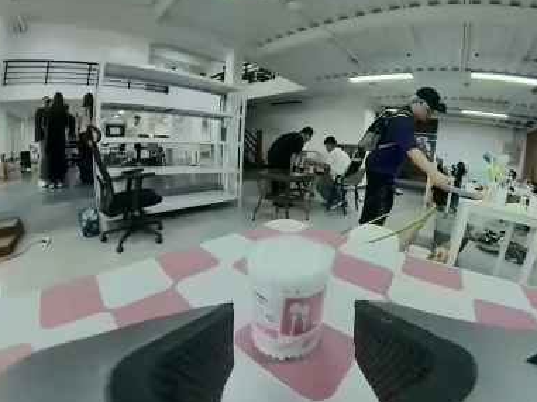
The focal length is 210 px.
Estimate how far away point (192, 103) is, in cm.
548.4
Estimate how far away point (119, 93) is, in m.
4.96
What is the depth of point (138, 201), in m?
1.65
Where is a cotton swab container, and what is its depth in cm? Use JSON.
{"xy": [289, 298], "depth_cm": 11.7}
